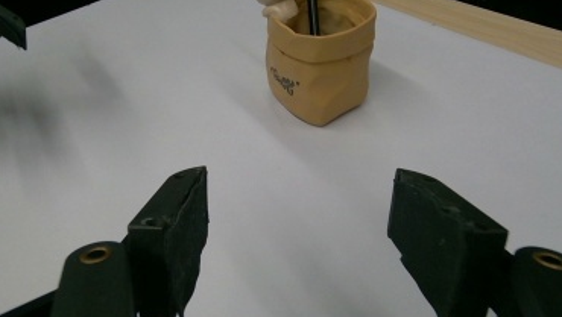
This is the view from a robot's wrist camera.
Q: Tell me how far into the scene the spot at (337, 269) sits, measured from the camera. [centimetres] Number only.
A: 18.6
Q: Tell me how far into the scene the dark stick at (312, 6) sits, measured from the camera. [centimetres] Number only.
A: 24.5
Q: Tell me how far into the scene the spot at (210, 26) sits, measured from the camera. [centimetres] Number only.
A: 39.7
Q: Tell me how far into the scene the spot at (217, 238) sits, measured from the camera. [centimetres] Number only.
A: 20.7
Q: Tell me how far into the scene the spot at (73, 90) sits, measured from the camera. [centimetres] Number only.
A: 34.0
